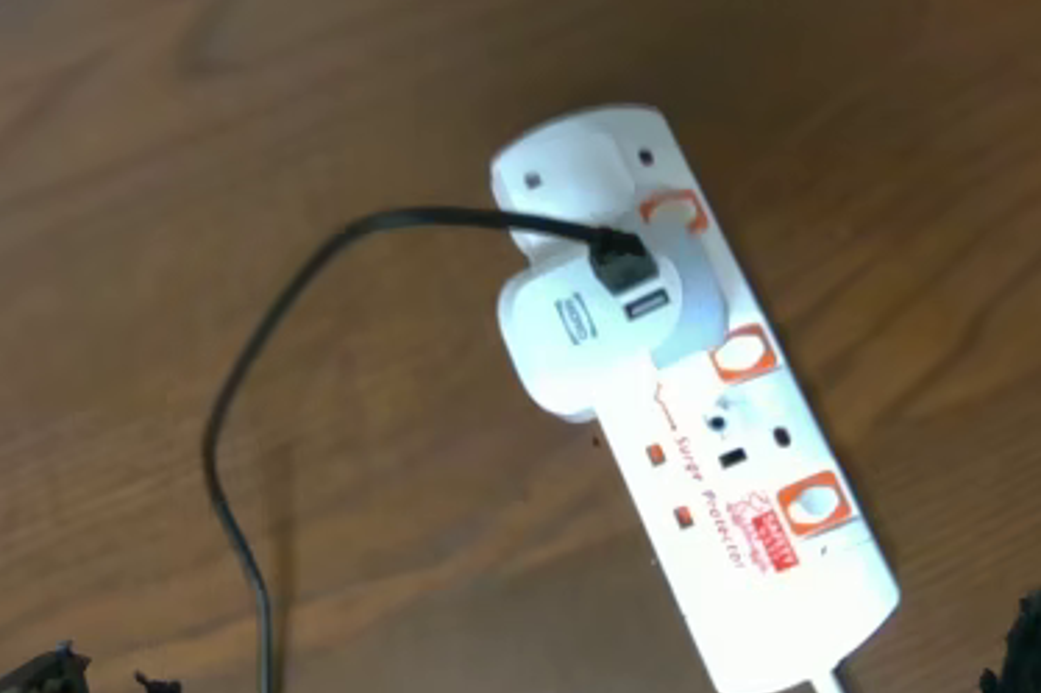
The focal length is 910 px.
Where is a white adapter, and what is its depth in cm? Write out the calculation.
Position in the image: (649, 354)
Edge pixels: (650, 536), (826, 448)
Apparent size = √((826 − 650)² + (536 − 448)²) = 197 px
Physical size ≈ 6.5 cm
Distance = focal length × physical size / apparent size = 910 × 6.5 / 197 = 30.0 cm
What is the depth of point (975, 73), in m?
0.332
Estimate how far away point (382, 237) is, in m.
0.370
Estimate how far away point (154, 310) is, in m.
0.387
